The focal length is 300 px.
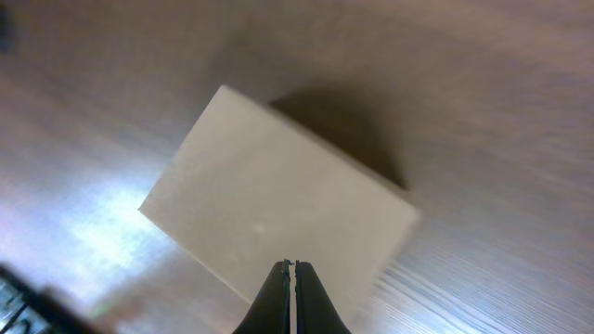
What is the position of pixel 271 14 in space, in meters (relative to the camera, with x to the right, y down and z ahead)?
(-0.027, -0.178, 0.351)

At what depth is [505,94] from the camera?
287mm

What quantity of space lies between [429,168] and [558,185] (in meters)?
0.11

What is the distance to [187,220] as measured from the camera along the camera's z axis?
275 mm

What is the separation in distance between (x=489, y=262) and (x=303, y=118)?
0.799 ft

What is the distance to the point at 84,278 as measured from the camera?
470 mm

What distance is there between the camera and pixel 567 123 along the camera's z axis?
273 mm

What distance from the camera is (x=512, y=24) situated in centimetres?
28.1

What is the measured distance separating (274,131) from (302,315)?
19.8 cm

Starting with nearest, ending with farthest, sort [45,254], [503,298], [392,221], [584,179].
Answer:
[392,221] → [584,179] → [503,298] → [45,254]

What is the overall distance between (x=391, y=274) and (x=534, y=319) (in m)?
0.14

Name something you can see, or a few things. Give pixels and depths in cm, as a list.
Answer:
- box lid (270,199): 25.5 cm

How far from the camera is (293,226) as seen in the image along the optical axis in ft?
0.82

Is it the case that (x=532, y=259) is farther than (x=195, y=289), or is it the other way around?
(x=195, y=289)

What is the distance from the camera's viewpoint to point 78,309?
479 millimetres

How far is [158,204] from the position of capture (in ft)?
0.92

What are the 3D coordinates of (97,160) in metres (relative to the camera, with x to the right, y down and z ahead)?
(-0.293, -0.008, 0.446)

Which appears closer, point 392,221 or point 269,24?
point 392,221
